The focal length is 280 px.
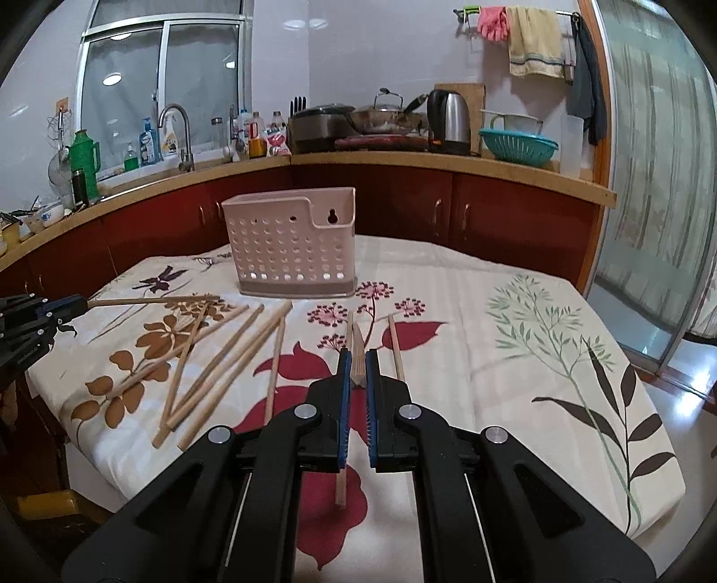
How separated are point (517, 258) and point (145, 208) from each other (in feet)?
3.666

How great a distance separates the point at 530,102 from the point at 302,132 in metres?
1.019

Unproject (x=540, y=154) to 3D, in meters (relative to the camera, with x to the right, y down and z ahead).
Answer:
(0.598, -0.442, 0.692)

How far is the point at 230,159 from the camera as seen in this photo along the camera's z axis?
4.189 feet

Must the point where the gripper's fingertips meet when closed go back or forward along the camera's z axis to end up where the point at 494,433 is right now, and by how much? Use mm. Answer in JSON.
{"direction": "back", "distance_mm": 62}

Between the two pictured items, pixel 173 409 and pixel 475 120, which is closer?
pixel 173 409

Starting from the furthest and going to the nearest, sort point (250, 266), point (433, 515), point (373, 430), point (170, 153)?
point (170, 153), point (250, 266), point (373, 430), point (433, 515)

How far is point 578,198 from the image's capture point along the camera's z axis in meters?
0.445

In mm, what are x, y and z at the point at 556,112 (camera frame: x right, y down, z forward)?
(787, -705, 720)

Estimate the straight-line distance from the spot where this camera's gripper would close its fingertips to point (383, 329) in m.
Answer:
0.203

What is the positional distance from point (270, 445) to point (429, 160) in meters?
0.736

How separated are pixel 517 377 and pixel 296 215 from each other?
32.2 centimetres

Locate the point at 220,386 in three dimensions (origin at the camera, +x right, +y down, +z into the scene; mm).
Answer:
(-142, 100, 244)

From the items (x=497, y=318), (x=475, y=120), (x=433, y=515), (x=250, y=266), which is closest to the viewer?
(x=433, y=515)

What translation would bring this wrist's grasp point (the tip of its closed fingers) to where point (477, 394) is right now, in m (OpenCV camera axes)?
(0.112, 0.065, 0.105)

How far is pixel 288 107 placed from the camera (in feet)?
4.152

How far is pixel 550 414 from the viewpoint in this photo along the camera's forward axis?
0.198 metres

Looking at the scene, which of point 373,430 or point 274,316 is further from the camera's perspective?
point 274,316

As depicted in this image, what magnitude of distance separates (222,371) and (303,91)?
189.0 cm

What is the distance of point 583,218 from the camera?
1.490ft

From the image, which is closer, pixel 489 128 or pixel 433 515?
pixel 433 515

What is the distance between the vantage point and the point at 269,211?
336mm

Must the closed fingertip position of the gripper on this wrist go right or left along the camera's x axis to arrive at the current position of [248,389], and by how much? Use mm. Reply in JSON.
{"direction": "left", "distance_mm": 111}

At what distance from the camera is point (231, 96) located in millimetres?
1310

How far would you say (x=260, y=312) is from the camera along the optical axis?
36.6cm

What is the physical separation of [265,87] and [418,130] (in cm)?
105.1

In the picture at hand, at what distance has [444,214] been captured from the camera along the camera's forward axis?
700 mm
